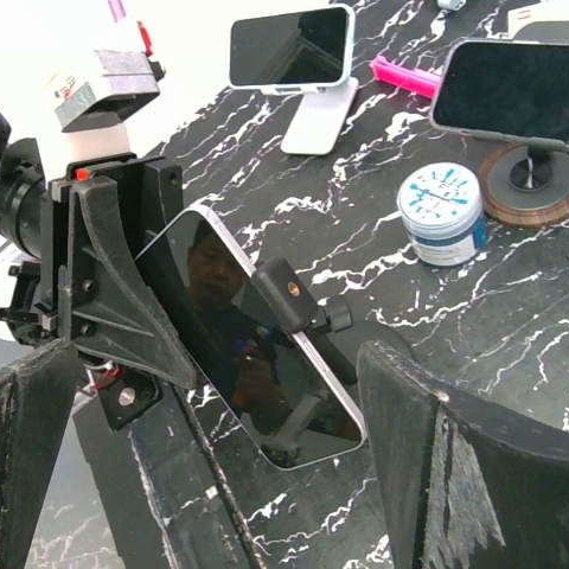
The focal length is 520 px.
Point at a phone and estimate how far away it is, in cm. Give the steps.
Location: (263, 366)
Endpoints: (163, 231), (330, 456)
Size in the image = √((330 - 163)² + (456 - 231)²) = 280 px
Actual size ≈ 14.4 cm
Depth = focal length · actual size / size in the image = 520 · 14.4 / 280 = 26.7 cm
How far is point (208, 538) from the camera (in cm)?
45.5
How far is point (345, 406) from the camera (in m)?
0.248
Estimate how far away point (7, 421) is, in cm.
10.5
